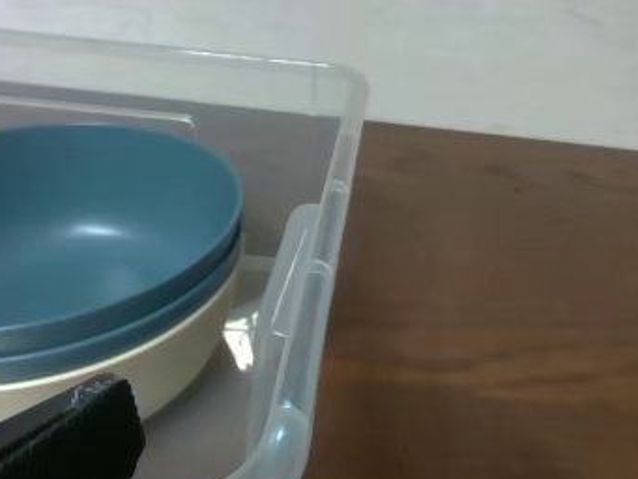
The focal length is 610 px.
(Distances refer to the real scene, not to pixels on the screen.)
* **distance from the point at x=88, y=464 to the point at x=176, y=189:** 257 mm
* **cream bowl position in the image:** x=159, y=369
* **sensor-to-point at x=519, y=115 distance:** 582 mm
